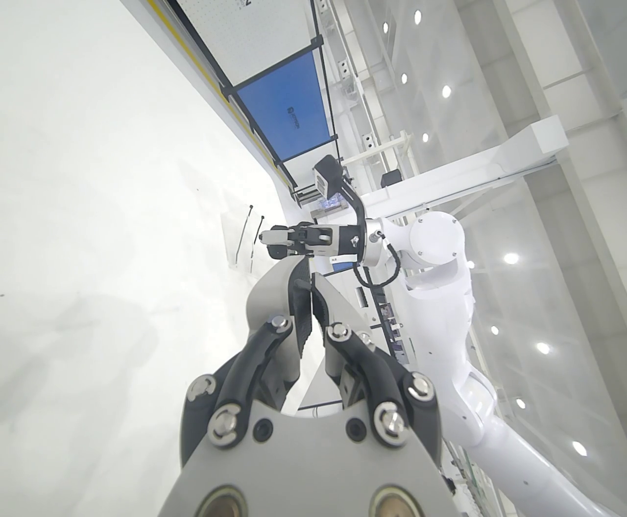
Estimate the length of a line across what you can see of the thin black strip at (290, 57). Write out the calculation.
Physical span ≈ 82.8 cm
Endpoints: (238, 90), (322, 37)
Apparent span = sqrt((322 - 238)^2 + (90 - 37)^2) = 99 px
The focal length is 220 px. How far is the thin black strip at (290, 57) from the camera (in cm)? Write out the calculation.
Distance = focal length * physical span / apparent span = 220 * 82.8 / 99 = 184.0 cm
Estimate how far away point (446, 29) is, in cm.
334.1
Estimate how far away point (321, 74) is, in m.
2.087
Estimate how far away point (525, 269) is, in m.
3.485
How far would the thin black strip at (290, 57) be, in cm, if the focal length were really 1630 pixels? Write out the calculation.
Distance = focal length * physical span / apparent span = 1630 * 82.8 / 99 = 1363.3 cm
